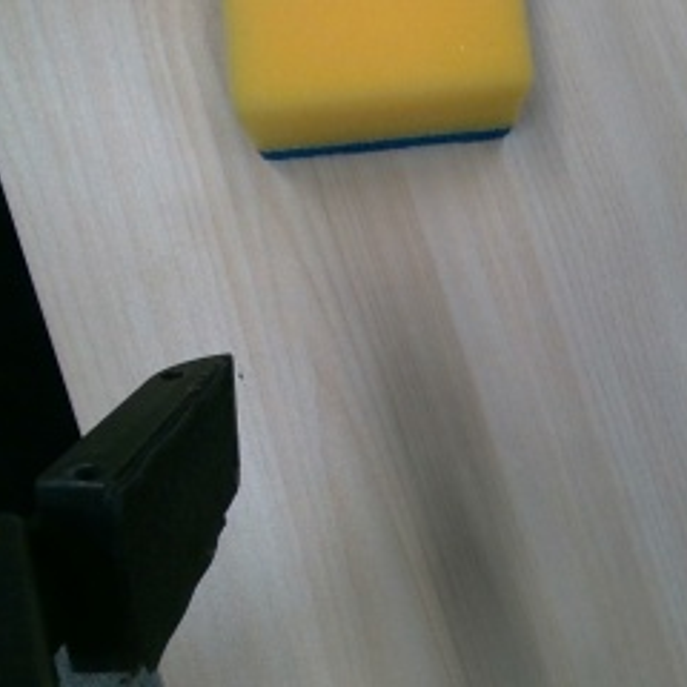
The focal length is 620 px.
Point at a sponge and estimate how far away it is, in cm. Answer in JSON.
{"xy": [362, 75], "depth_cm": 13.8}
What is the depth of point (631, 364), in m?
0.171
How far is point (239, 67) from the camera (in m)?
0.139
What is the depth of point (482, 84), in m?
0.140
